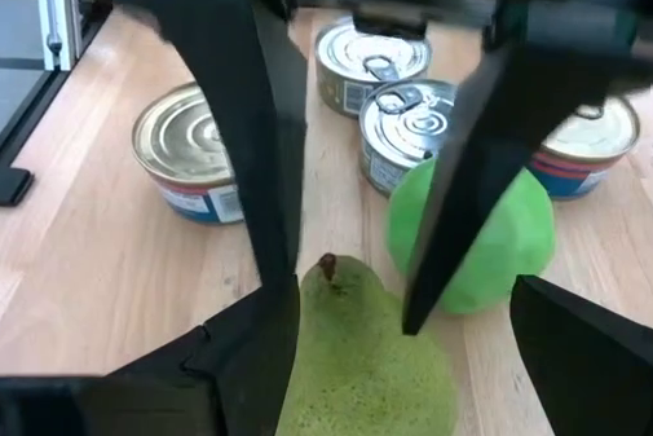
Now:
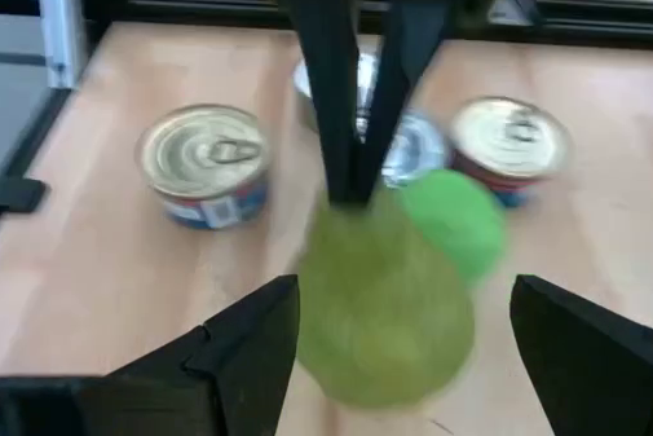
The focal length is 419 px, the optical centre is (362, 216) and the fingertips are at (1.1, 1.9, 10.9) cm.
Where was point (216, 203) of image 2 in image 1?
[225, 192]
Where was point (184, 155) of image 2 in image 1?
[188, 137]
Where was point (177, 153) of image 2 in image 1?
[181, 134]
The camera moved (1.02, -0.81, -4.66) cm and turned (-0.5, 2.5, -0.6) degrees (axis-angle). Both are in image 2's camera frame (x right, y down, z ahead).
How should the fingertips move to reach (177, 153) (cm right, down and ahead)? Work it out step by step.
In image 1: (181, 134)
Lens distortion: small
Corrected for the turn = (181, 134) rotated by (0.5, -2.5, 0.6) degrees = (159, 126)
Parallax in y = 126 − 153 = -27 px
Pixels from centre = 126 − 216 = -90 px
Depth = (focal length × move down − pixels from centre × move ahead) / parallax = (419 × (-0.81) − (-90) × (-4.66)) / (-27) = (-339.39 − 419.4) / (-27) = -758.79 / (-27) = 28.1 cm
Right of the camera = (x − centre x) × depth / focal length = (177 − 362) × 28.1 / 419 = -12.4 cm
Down from the camera = (y − centre y) × depth / focal length = (153 − 216) × 28.1 / 419 = -4.2 cm
Offset = (right, down, depth) − fingertips = (-12.4, -4.2, 28.1) − (1.1, 1.9, 10.9) = (-13.5, -6.1, 17.2) cm
Between the fingers? no
